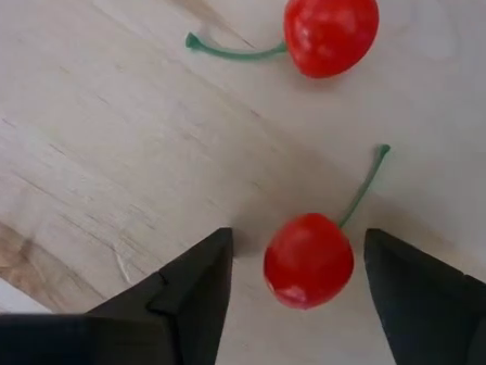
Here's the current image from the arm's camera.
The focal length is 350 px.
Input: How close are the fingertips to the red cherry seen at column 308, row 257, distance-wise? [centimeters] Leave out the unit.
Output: 2.0
